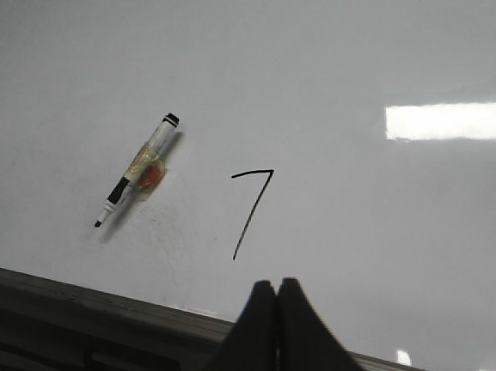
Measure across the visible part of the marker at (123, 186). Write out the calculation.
Real span ≈ 13.8 cm
Opposite edges: (95, 226), (176, 117)
Span in the image = √((176 - 95)² + (226 - 117)²) = 136 px
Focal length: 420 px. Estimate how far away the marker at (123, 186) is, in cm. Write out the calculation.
Depth = focal length · real span / span in the image = 420 · 13.8 / 136 = 42.6 cm
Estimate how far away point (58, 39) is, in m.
0.60
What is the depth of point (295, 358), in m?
0.08
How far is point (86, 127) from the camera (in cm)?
51.6
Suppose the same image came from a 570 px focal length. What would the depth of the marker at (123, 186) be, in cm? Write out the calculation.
Depth = focal length · real span / span in the image = 570 · 13.8 / 136 = 57.8 cm
